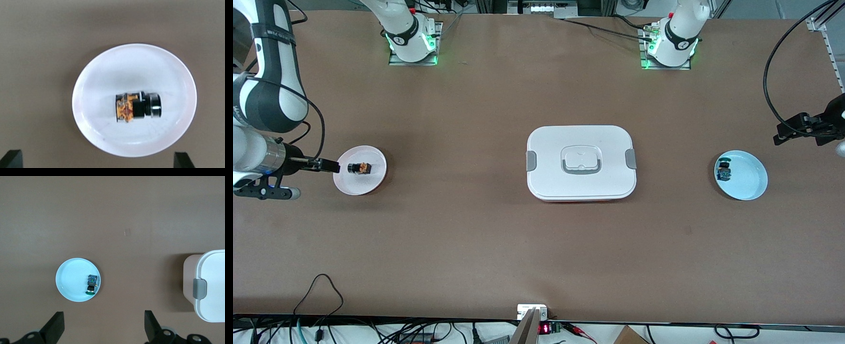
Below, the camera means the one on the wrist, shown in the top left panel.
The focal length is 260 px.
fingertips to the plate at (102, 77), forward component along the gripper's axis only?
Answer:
about 22.5 cm
